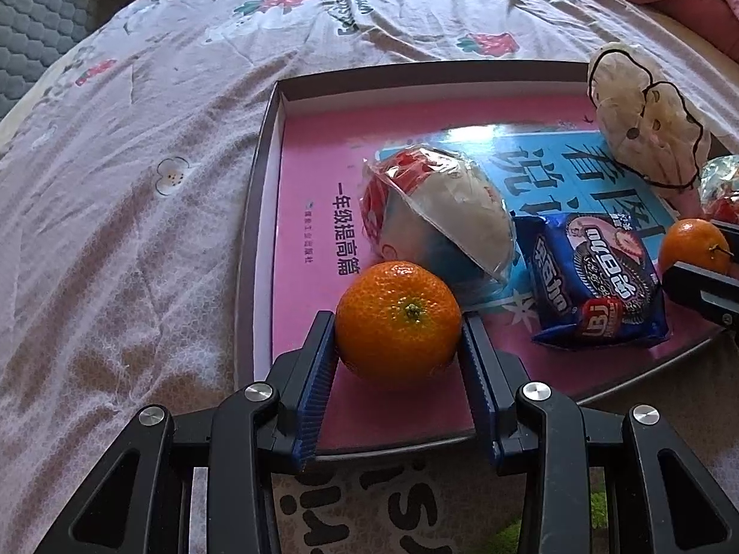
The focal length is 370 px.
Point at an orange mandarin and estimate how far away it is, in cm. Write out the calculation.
Pixel: (399, 310)
Endpoints: (338, 304), (456, 345)
Apparent size = √((456 - 338)² + (345 - 304)²) = 125 px
True size ≈ 3.7 cm
Distance = focal length × true size / apparent size = 370 × 3.7 / 125 = 11.0 cm
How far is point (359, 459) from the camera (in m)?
0.085
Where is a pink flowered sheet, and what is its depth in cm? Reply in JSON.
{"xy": [108, 187], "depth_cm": 19.3}
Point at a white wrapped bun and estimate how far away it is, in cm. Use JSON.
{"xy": [444, 217], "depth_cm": 12.2}
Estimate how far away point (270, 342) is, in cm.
13.4
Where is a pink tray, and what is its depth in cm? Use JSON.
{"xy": [262, 187], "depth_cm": 17.1}
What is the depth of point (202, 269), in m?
0.161
